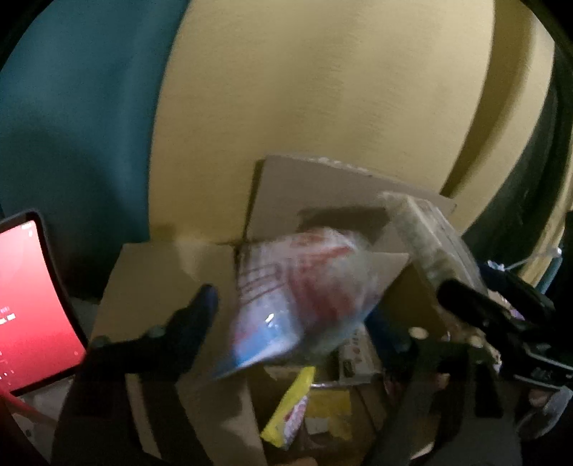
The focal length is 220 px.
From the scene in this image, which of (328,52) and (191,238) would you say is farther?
(191,238)

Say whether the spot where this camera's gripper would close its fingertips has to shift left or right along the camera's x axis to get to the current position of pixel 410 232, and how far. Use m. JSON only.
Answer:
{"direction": "right", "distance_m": 0.075}

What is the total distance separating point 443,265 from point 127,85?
266 millimetres

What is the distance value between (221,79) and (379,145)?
13.5 cm

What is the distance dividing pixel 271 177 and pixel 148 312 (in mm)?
136

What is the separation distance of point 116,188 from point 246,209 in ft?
0.46

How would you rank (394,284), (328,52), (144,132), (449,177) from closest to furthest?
(328,52), (144,132), (449,177), (394,284)

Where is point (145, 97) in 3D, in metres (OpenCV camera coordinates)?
(-0.115, -0.110, 0.126)

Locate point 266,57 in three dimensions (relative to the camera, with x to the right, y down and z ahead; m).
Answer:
(-0.012, -0.109, 0.104)

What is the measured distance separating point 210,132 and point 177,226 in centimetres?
9.2

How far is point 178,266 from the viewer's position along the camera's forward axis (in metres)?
0.17

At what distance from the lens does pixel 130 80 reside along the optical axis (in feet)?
0.37

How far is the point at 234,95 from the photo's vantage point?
0.389 feet

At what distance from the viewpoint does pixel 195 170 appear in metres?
0.15

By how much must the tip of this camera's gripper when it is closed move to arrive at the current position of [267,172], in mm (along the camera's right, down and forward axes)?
(-14, -79, 31)

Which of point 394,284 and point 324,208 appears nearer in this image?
point 324,208

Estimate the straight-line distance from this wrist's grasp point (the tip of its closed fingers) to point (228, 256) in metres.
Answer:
0.08

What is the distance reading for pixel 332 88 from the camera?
12.7cm

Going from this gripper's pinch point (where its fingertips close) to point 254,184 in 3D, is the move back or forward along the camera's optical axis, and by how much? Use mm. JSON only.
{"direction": "forward", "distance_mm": 39}

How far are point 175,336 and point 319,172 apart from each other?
0.489 feet

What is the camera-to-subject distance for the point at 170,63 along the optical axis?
0.09m

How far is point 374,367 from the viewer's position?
22.7 cm

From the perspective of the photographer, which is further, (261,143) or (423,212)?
(261,143)

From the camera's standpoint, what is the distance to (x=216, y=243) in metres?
0.20

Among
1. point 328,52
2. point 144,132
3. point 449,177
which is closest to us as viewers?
point 328,52

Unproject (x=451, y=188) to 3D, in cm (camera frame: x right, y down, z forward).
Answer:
(21.9, -5.8, 22.4)

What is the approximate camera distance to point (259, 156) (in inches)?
6.04
